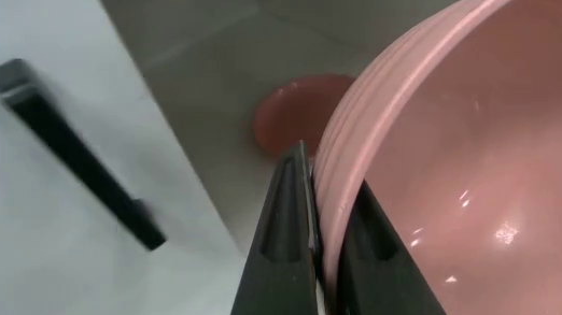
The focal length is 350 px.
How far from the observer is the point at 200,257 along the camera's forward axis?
239 mm

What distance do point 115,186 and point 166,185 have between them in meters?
0.033

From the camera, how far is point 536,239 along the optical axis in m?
0.149

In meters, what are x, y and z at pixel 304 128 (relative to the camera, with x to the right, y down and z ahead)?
(0.030, -0.038, 0.460)

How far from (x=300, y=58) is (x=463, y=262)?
50.2 cm

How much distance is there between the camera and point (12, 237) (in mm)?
147

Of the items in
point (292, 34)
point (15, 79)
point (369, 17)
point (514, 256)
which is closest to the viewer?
point (15, 79)

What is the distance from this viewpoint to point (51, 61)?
0.125 metres

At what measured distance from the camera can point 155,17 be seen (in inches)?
25.36

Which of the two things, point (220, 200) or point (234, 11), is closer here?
point (220, 200)

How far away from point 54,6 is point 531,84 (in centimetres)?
17.4

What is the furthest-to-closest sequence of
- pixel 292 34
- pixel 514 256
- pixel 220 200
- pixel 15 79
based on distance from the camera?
pixel 292 34, pixel 220 200, pixel 514 256, pixel 15 79

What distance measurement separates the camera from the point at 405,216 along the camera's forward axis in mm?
152

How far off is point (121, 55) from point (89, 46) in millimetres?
12

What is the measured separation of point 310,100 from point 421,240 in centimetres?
35.6

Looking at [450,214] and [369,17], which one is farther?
[369,17]

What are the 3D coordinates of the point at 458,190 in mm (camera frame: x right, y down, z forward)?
(79, 15, 153)

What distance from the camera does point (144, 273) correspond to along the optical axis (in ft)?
0.692

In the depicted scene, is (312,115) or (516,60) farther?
(312,115)

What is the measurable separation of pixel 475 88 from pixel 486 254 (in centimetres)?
7.5

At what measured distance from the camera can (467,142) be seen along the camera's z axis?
146 mm

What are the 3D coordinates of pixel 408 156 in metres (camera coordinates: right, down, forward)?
(0.053, 0.000, 0.144)

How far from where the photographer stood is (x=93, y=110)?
14.4 cm
